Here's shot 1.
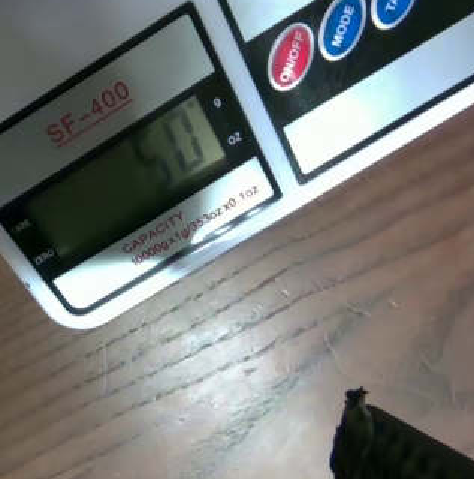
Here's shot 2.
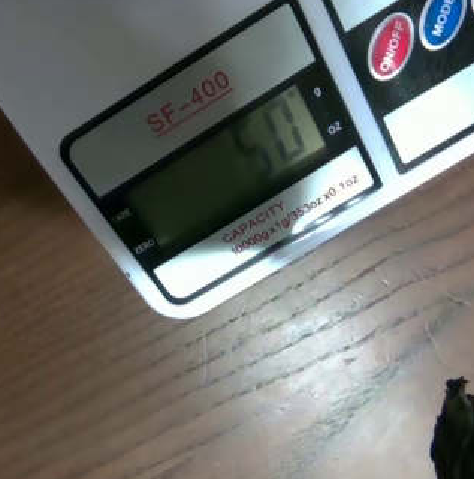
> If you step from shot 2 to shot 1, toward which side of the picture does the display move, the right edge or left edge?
Left edge.
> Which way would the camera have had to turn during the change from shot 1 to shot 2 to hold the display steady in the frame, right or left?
Right.
